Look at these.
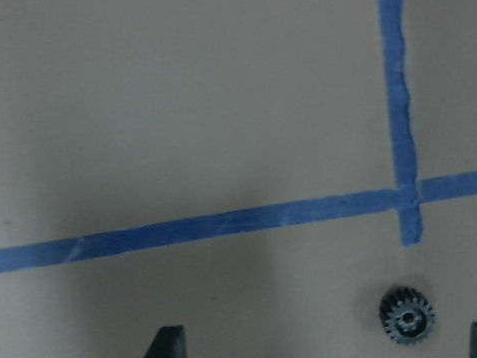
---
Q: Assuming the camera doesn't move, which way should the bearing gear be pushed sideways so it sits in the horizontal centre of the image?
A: left
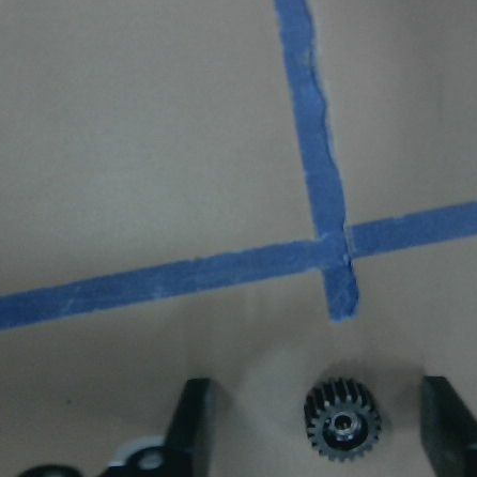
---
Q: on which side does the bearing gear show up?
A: right
